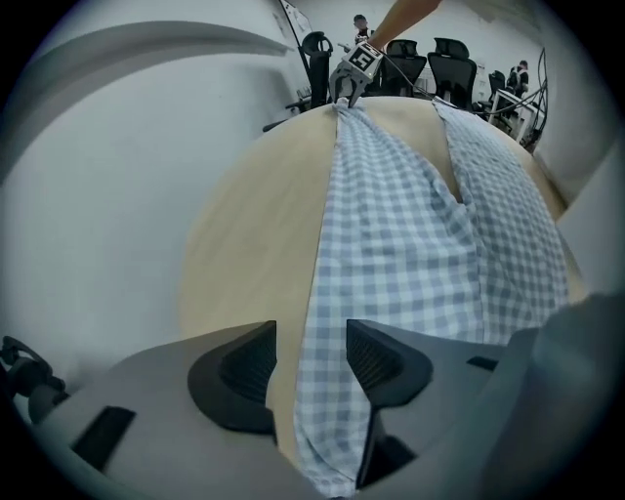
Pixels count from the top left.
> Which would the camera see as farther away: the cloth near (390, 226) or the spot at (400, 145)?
Looks like the spot at (400, 145).
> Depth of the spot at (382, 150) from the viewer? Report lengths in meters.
It's roughly 0.218 meters from the lens.
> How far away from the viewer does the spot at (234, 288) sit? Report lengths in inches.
I'd say 6.9 inches.
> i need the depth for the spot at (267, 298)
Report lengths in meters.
Around 0.157 meters.
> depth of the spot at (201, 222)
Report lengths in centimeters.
28.4 centimeters from the camera.
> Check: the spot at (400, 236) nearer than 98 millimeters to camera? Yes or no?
no
